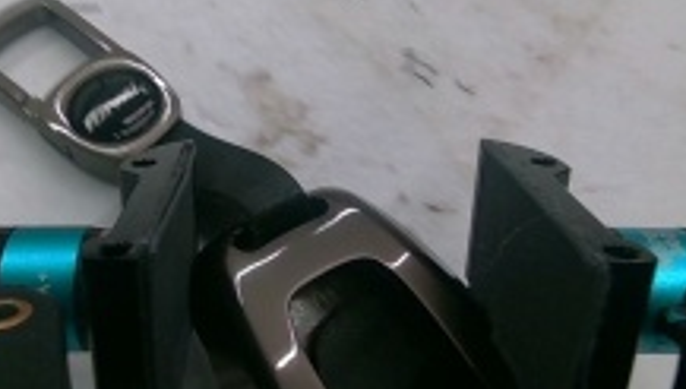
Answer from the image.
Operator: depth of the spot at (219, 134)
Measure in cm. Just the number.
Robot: 12.4
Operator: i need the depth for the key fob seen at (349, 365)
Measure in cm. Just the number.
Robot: 8.8
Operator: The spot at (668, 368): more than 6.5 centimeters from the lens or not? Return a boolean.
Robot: True
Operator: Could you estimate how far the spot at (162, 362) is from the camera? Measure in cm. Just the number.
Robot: 7.6
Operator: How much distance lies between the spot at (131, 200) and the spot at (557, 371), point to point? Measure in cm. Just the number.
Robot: 5.3
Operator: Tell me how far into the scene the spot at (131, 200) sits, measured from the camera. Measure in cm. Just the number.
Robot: 8.0
